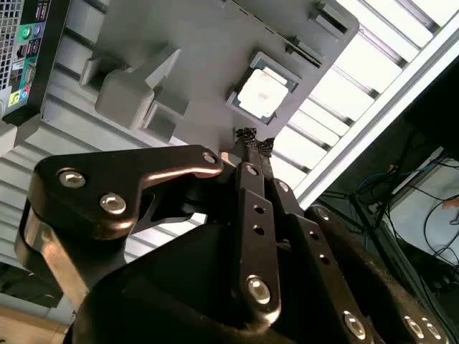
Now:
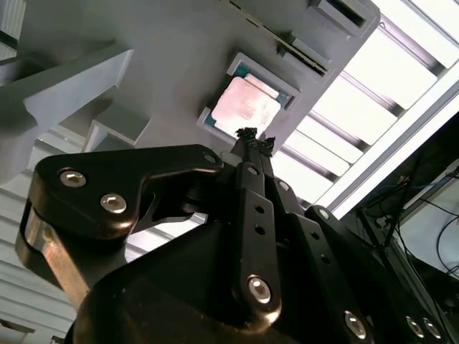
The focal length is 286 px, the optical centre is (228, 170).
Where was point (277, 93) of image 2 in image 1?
[286, 81]
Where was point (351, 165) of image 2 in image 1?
[340, 137]
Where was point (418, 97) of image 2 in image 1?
[389, 84]
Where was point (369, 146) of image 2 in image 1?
[354, 122]
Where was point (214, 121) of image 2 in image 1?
[239, 102]
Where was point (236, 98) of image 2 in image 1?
[256, 85]
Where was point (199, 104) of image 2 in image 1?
[227, 89]
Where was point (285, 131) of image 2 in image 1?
[290, 110]
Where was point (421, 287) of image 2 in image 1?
[408, 264]
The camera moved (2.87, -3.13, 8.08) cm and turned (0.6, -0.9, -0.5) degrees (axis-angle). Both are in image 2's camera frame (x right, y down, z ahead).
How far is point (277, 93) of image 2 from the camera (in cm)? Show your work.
In image 1: (286, 81)
Lens distortion: small
Without the rotation = (286, 81) rotated by (-0.6, 0.9, 0.5) degrees = (291, 85)
Disparity in x = 291 − 277 = 14 px
Pixels from centre = 291 − 228 = 63 px
Depth = (focal length × move right − pixels from centre × move ahead) / disparity = (286 × 2.87 − 63 × 8.08) / 14 = (820.82 − 509.04) / 14 = 311.78 / 14 = 22.3 cm
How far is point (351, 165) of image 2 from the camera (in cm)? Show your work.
In image 1: (340, 137)
Lens distortion: small
Without the rotation = (340, 137) rotated by (-0.6, 0.9, 0.5) degrees = (345, 141)
Disparity in y = 141 − 165 = -24 px
Pixels from centre = 141 − 170 = -29 px
Depth = (focal length × move down − pixels from centre × move ahead) / disparity = (286 × (-3.13) − (-29) × 8.08) / (-24) = (-895.18 − (-234.32)) / (-24) = -660.86 / (-24) = 27.5 cm
